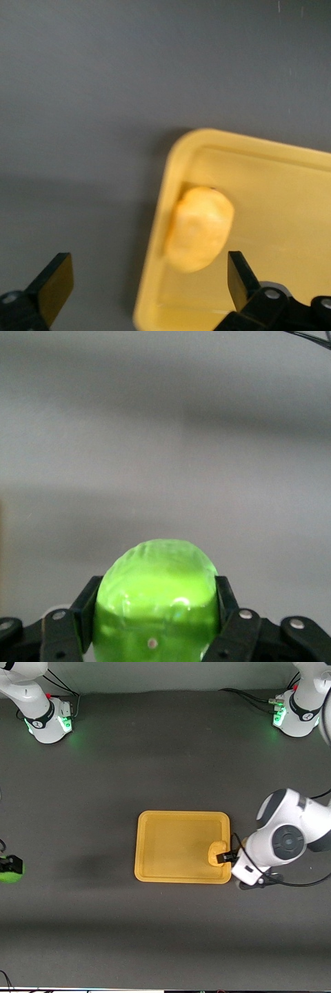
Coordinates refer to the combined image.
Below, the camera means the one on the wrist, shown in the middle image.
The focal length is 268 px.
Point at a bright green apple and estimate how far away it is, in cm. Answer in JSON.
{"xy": [156, 572], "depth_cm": 12.6}
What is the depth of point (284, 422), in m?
0.41
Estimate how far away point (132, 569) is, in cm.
12.9
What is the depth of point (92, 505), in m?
0.44
